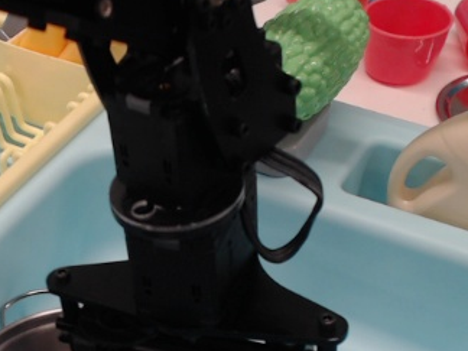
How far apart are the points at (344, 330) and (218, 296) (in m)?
0.039
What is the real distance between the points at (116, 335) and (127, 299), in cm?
1.9
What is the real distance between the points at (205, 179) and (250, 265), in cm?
6.1
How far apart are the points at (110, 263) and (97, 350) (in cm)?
3.1
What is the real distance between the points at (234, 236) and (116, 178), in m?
0.042
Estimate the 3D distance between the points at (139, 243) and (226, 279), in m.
0.031
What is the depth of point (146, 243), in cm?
26.2
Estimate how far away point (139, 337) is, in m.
0.303
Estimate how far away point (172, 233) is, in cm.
24.4
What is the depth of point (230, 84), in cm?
23.5
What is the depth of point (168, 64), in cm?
24.4
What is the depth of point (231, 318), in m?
0.278
